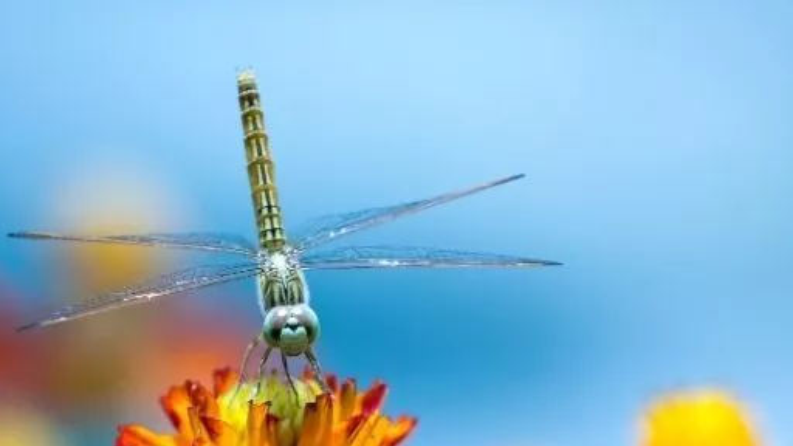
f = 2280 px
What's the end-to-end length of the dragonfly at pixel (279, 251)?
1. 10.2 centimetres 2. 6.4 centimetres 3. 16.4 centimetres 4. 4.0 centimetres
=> 2
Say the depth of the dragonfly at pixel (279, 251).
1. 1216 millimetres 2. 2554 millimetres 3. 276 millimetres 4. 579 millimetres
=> 3
